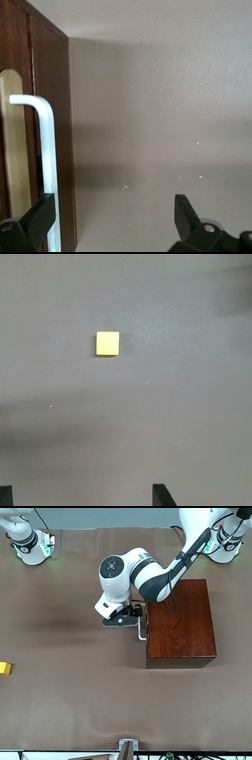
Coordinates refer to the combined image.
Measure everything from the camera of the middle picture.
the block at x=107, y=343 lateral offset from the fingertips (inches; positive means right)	1.4
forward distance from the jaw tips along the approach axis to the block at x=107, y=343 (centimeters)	38.0
